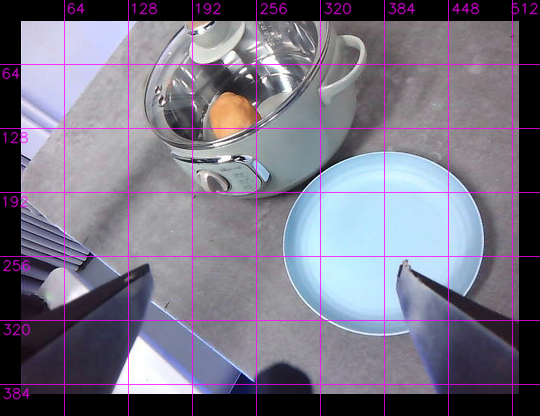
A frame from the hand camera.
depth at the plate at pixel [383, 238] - 15 inches
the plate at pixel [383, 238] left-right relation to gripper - right
